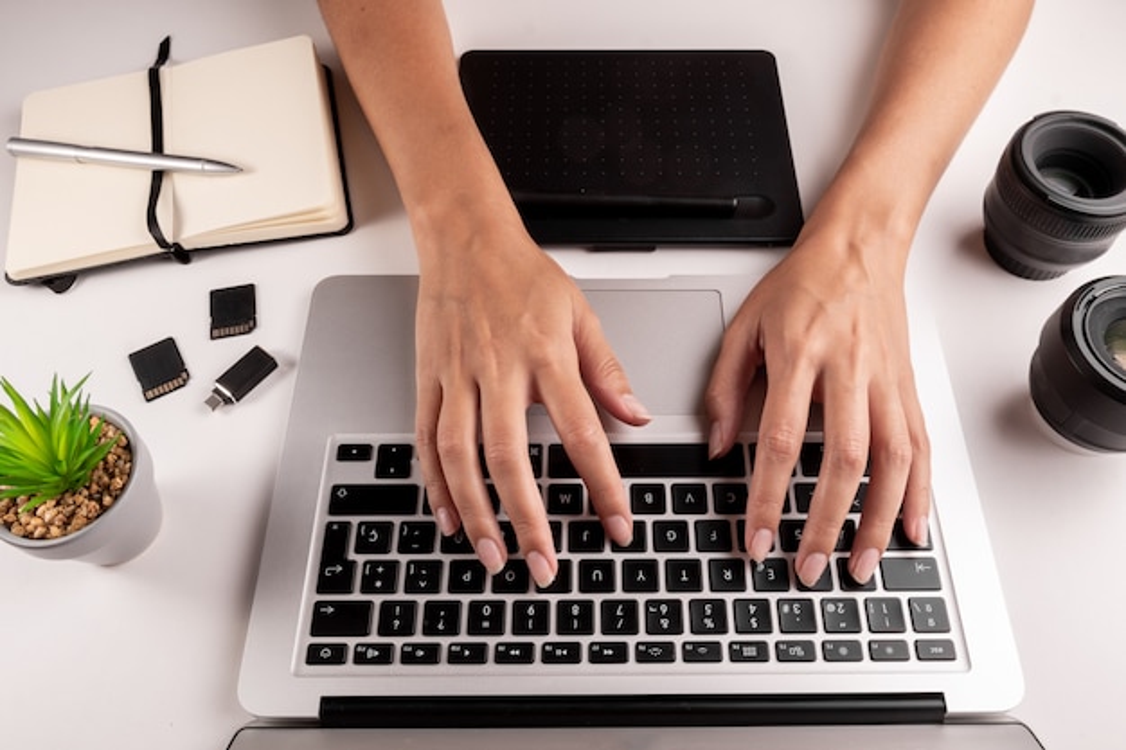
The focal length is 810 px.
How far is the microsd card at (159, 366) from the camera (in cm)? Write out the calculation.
Edge pixels: (149, 344), (170, 393)
Physical size across the line of sight ≈ 3.9 cm
Size in the image = sqrt((170 - 149)^2 + (393 - 344)^2) = 53 px
Depth = focal length * physical size / size in the image = 810 * 3.9 / 53 = 59.6 cm
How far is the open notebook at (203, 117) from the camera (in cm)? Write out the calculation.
Edge pixels: (12, 191), (341, 136)
Physical size across the line of sight ≈ 25.8 cm
Size in the image = sqrt((341 - 12)^2 + (191 - 136)^2) = 334 px
Depth = focal length * physical size / size in the image = 810 * 25.8 / 334 = 62.6 cm
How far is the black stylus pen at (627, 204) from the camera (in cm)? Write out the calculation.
Edge pixels: (515, 202), (773, 207)
Physical size across the line of sight ≈ 19.7 cm
Size in the image = sqrt((773 - 515)^2 + (207 - 202)^2) = 258 px
Depth = focal length * physical size / size in the image = 810 * 19.7 / 258 = 61.8 cm
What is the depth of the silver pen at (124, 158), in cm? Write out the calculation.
Edge pixels: (5, 146), (244, 171)
Physical size across the line of sight ≈ 18.5 cm
Size in the image = sqrt((244 - 5)^2 + (171 - 146)^2) = 240 px
Depth = focal length * physical size / size in the image = 810 * 18.5 / 240 = 62.4 cm
